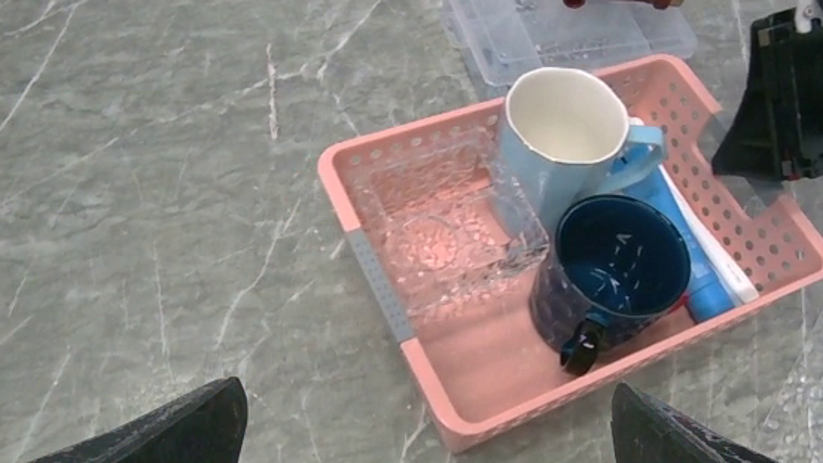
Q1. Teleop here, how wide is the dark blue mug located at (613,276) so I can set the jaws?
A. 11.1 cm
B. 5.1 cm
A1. A. 11.1 cm

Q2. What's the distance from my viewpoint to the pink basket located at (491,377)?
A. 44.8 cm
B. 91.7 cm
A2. A. 44.8 cm

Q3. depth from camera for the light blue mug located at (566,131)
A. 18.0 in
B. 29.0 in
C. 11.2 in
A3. A. 18.0 in

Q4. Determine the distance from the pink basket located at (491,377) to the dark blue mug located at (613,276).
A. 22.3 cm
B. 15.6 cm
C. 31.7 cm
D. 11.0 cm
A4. D. 11.0 cm

